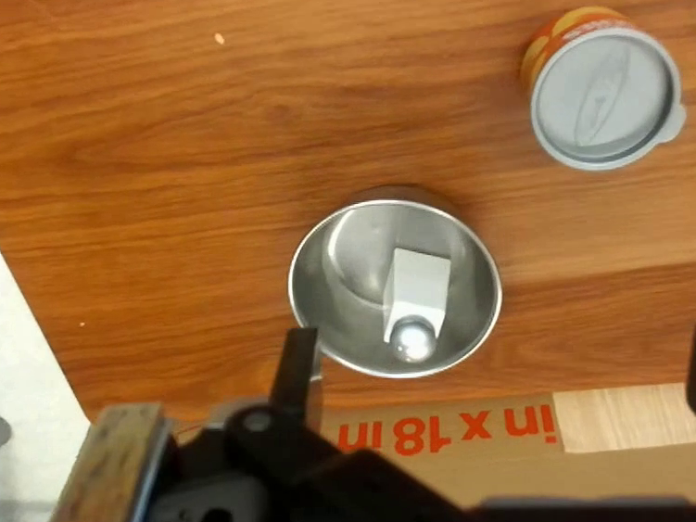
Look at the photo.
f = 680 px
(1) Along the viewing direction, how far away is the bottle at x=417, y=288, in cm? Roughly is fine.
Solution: Approx. 38 cm.
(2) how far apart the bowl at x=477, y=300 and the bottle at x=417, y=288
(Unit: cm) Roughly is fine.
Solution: Approx. 4 cm.
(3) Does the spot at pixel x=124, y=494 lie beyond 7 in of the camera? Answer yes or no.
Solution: No.
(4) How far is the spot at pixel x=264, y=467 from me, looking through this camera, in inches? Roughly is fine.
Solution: Approx. 4 in.
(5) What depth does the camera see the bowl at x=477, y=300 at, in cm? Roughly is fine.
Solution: Approx. 39 cm.
